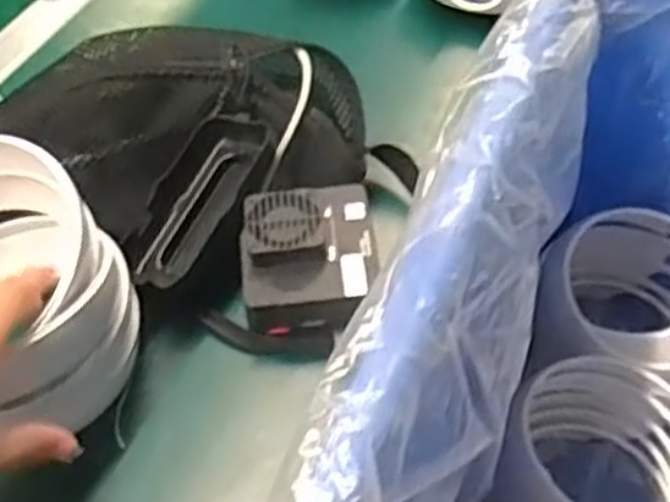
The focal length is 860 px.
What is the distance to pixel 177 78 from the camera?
499 millimetres

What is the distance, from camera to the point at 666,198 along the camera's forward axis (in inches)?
22.42

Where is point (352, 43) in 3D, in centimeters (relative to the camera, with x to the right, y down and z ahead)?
(1.3, -15.8, 64.2)

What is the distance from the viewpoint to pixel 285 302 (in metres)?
0.436

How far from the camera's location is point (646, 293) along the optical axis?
64.1cm

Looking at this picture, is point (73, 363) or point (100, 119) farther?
point (100, 119)

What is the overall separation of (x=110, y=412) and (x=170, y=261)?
9.0 cm

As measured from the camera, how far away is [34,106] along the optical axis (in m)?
0.489

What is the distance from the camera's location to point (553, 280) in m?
0.559

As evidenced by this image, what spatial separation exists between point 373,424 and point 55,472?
0.655ft

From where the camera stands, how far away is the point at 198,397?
0.442 metres

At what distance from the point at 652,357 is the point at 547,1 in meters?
0.234

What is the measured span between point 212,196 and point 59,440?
0.176 meters

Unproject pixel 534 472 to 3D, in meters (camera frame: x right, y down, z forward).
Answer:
(0.105, 0.117, 0.467)

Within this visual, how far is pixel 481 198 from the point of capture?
347 millimetres

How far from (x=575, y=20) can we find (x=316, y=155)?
16.0 centimetres

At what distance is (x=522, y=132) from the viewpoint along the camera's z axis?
0.374 metres

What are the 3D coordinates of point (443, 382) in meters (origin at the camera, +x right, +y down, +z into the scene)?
(0.038, 0.047, 0.311)

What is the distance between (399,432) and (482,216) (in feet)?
0.324
